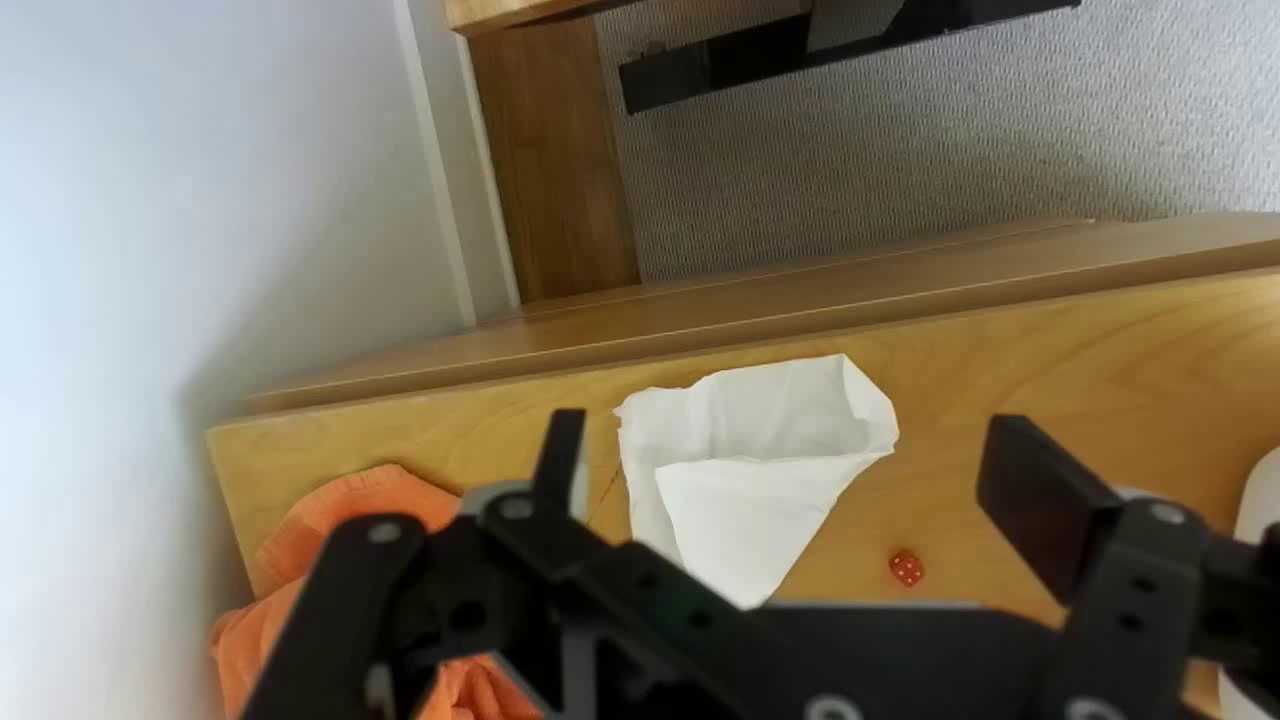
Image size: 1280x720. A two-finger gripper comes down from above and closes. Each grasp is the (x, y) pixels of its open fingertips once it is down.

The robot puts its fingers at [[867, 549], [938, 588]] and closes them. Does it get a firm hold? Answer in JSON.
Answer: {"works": true}

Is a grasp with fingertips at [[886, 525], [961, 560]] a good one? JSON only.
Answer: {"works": false, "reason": "misses"}

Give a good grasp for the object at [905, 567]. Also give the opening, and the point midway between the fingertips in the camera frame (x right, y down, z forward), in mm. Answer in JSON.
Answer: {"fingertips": [[872, 572], [938, 558]], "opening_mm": 42, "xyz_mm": [168, 131, 474]}

